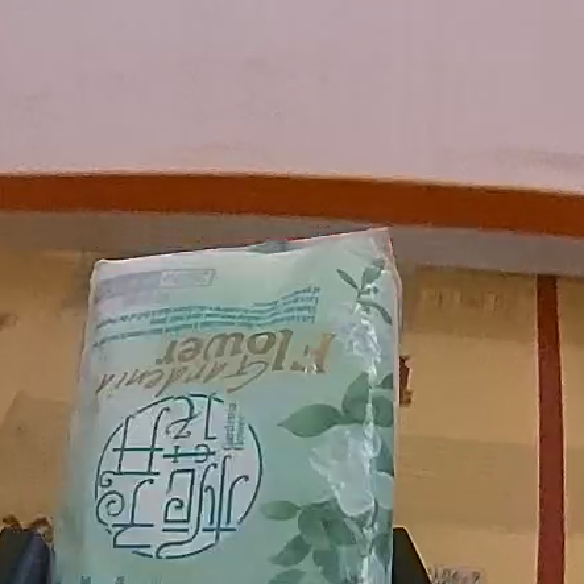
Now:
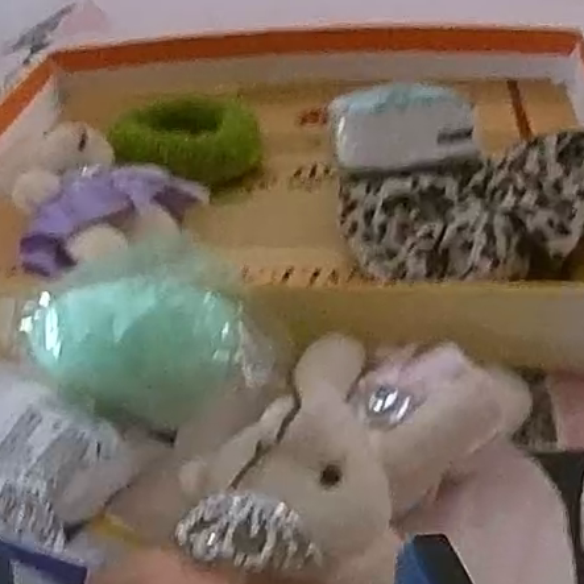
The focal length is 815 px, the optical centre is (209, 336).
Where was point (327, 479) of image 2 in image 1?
out of view
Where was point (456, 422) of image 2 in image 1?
out of view
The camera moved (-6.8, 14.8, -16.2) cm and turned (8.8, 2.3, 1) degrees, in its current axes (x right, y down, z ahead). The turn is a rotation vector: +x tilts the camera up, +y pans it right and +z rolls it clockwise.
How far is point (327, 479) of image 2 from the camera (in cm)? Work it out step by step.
Same point in image 1: out of view, so can't triangulate
Depth ≈ 18.7 cm
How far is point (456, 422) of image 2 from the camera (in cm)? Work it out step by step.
Same point in image 1: out of view, so can't triangulate
Depth ≈ 20.3 cm
